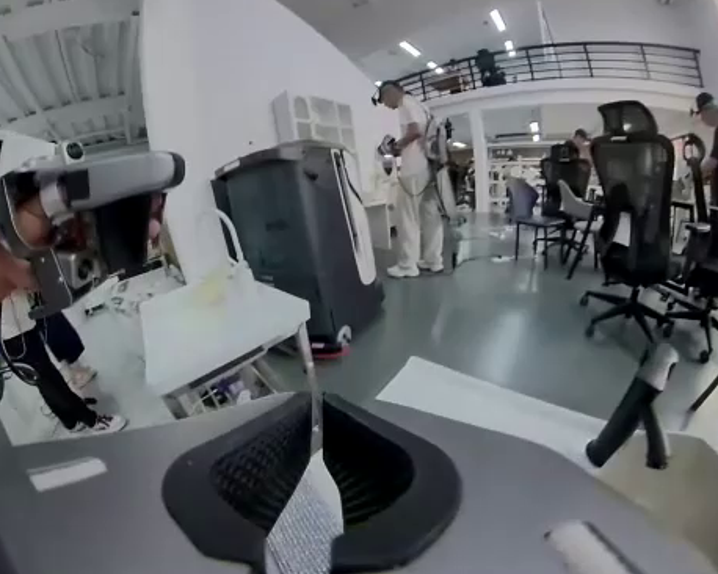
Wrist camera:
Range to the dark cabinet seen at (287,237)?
Its depth is about 99.4 cm.

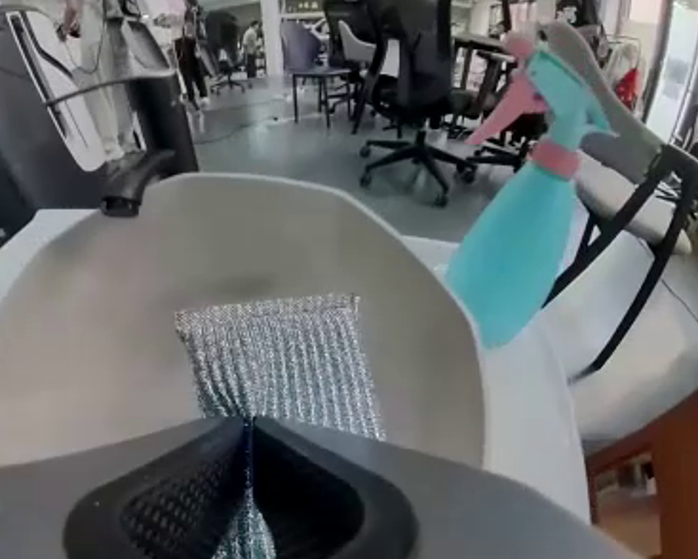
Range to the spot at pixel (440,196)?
Its depth is about 140.3 cm.

